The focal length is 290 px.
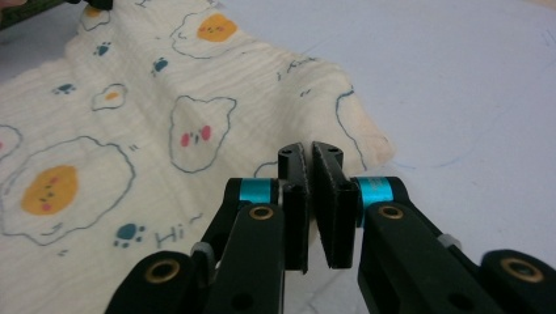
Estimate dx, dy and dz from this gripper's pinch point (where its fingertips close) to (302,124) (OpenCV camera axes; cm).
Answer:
(0.3, -2.2, 2.8)

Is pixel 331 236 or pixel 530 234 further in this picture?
pixel 530 234

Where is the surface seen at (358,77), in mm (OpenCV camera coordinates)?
(57, -56, 202)

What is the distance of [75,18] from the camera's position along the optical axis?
11.84 inches

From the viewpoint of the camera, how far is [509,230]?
132 mm

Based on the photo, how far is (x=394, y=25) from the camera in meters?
0.23

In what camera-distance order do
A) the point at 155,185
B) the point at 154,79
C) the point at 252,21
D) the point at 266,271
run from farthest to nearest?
the point at 252,21 > the point at 154,79 > the point at 155,185 > the point at 266,271

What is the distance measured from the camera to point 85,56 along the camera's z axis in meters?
0.25

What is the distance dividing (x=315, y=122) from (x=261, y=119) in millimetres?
42

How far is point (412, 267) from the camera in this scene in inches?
2.07

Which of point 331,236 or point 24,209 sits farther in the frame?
point 24,209

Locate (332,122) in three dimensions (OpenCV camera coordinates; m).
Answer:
(0.027, -0.017, 0.141)

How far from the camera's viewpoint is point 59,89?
0.764ft

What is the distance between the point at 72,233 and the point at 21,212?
0.04 meters

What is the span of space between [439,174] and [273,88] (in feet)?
0.35

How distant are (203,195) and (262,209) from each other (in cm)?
9.8

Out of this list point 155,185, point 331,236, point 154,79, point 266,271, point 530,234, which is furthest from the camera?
point 154,79

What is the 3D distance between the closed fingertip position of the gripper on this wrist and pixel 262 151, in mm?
49

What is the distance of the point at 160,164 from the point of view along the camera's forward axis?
17.8cm

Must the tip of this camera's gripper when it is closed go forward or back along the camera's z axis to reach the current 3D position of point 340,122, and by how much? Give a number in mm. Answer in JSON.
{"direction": "forward", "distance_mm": 30}

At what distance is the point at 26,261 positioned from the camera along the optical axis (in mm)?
151

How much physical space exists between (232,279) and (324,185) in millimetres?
46

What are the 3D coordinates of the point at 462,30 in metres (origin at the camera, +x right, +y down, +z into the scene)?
(0.143, -0.098, 0.219)

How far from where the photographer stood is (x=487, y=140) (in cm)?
16.1

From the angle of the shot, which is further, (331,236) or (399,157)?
(399,157)

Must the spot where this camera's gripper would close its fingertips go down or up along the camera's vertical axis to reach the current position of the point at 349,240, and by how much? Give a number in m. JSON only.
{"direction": "down", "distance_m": 0.017}

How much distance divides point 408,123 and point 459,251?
0.13 meters
